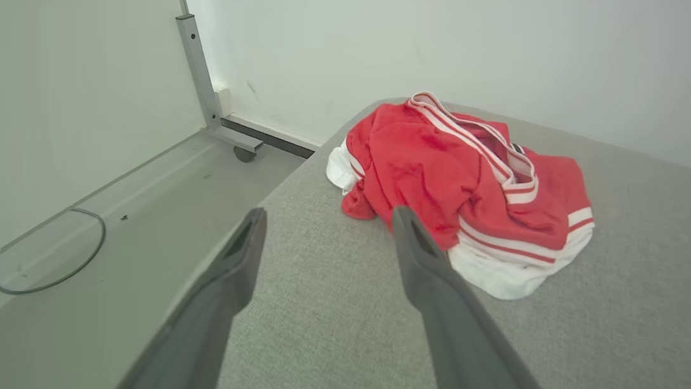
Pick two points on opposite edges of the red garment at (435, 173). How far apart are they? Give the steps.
Real size ≈ 23.0 cm
Edge pixels: (353, 127), (578, 253)
Size in the image = √((578 - 353)² + (253 - 127)²) = 258 px
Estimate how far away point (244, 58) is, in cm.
82.4
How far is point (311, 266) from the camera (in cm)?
26.5
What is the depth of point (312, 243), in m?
0.28
